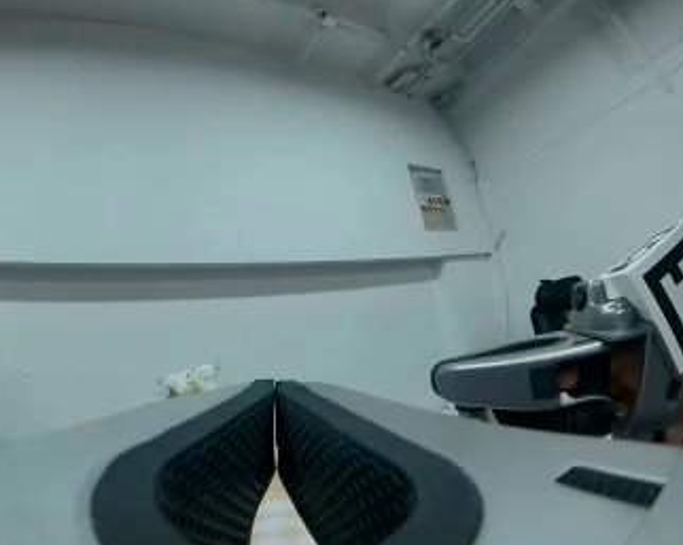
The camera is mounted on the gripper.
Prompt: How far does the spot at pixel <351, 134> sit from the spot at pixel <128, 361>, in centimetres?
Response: 201 cm.

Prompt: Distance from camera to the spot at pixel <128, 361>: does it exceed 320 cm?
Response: No.

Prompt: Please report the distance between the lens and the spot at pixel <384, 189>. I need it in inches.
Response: 88 in.

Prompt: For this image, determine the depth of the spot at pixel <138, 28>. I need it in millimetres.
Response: 1419 mm.

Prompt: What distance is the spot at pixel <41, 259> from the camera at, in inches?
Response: 39 in.

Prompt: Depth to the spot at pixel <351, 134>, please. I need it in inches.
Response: 86 in.

